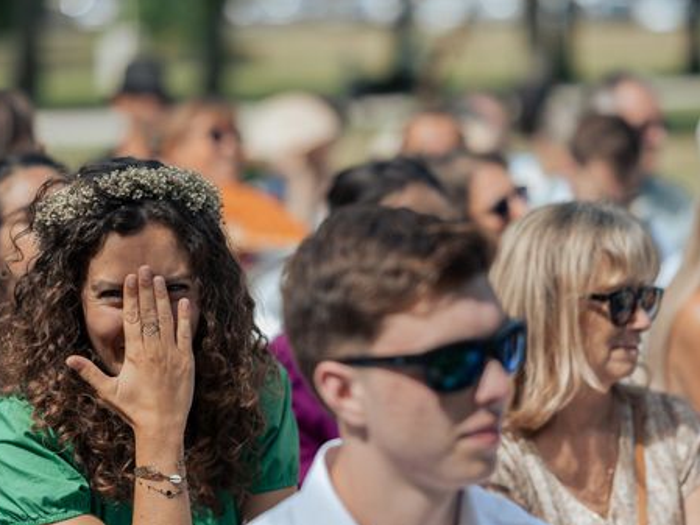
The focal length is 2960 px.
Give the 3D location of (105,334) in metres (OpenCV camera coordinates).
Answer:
(-0.47, 0.14, 5.64)

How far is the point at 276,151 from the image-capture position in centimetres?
1773

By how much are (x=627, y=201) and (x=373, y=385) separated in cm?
987

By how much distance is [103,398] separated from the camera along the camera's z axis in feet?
17.8

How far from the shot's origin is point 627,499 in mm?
6795

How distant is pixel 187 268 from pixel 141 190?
189mm

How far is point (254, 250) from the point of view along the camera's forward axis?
45.0 feet

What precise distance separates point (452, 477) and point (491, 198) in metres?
6.92

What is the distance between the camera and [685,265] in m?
9.05

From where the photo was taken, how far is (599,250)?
677cm

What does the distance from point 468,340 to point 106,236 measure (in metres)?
1.54

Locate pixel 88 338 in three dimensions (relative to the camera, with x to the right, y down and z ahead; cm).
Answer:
(-51, 15, 576)

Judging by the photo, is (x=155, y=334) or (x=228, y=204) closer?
(x=155, y=334)

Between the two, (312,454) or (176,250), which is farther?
(312,454)

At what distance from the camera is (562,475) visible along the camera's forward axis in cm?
682

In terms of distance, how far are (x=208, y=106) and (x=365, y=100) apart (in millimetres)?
43729

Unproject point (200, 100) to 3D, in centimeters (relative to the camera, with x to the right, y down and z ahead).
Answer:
(-76, -83, 1508)

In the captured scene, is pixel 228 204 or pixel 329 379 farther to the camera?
pixel 228 204

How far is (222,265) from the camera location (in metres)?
5.83

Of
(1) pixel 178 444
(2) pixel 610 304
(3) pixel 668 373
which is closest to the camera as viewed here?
(1) pixel 178 444

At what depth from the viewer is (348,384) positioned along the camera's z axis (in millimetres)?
4322

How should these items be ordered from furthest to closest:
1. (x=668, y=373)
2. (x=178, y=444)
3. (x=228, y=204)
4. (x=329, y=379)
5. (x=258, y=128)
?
(x=258, y=128) → (x=228, y=204) → (x=668, y=373) → (x=178, y=444) → (x=329, y=379)

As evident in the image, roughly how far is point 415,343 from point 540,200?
36.6 ft
